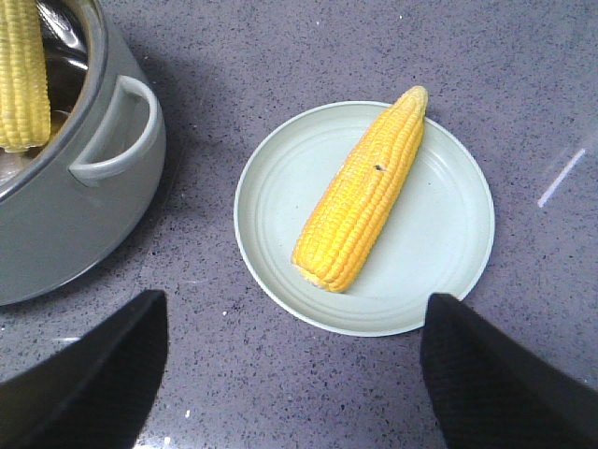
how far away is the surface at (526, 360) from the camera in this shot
8.7 cm
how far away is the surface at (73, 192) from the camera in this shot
28.2 cm
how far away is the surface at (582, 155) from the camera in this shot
39.9 cm
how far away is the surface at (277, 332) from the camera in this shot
34.6 cm
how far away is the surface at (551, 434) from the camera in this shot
6.6 cm
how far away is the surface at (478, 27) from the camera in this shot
46.5 cm
